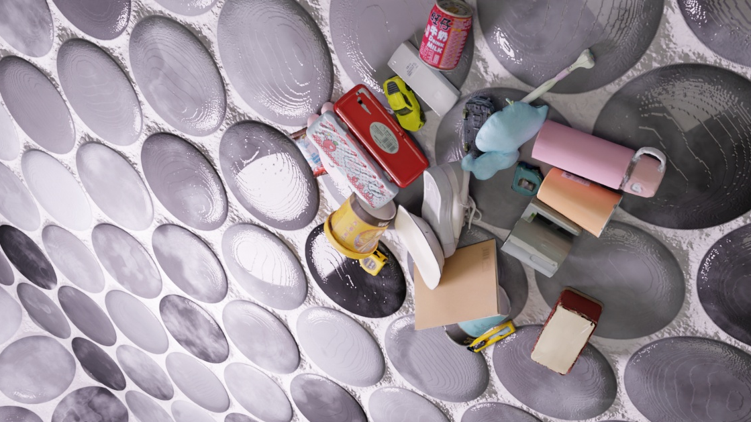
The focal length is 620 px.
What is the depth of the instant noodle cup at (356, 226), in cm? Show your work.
Opposite edges: (391, 200), (357, 259)
Physical size across the line of sight ≈ 13.7 cm
Size in pixels = √((391 − 357)² + (259 − 200)²) = 68 px
Distance = focal length × physical size ÷ size in pixels = 620 × 13.7 ÷ 68 = 124.9 cm
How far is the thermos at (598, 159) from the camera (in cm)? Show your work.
Opposite edges: (534, 141), (663, 177)
Physical size across the line of sight ≈ 20.7 cm
Size in pixels = √((663 − 534)² + (177 − 141)²) = 134 px
Distance = focal length × physical size ÷ size in pixels = 620 × 20.7 ÷ 134 = 95.8 cm
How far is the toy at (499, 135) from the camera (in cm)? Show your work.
Opposite edges: (529, 103), (475, 177)
Physical size across the line of sight ≈ 15.0 cm
Size in pixels = √((529 − 475)² + (177 − 103)²) = 92 px
Distance = focal length × physical size ÷ size in pixels = 620 × 15.0 ÷ 92 = 101.1 cm
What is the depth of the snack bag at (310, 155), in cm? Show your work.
Opposite edges: (297, 130), (318, 176)
Physical size across the line of sight ≈ 10.4 cm
Size in pixels = √((318 − 297)² + (176 − 130)²) = 51 px
Distance = focal length × physical size ÷ size in pixels = 620 × 10.4 ÷ 51 = 126.4 cm
